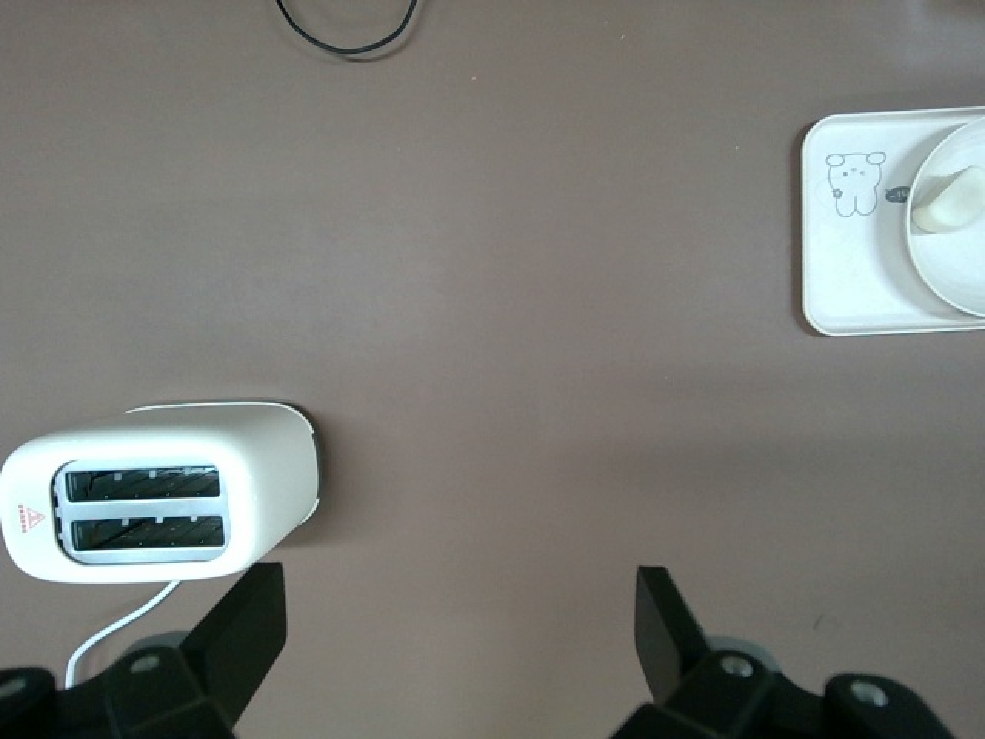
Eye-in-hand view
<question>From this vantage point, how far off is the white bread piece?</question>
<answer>59.9 centimeters.</answer>
